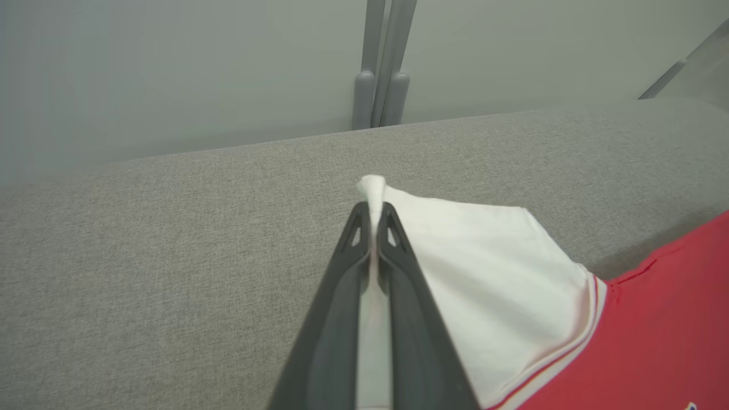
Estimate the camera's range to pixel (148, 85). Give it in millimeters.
about 436mm
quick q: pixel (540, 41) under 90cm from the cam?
yes
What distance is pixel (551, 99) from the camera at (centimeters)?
about 73.3cm
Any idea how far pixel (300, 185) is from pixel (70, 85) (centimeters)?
about 46.3cm
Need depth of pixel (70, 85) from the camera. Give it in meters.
about 0.399m
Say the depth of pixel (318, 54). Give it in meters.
about 0.474m
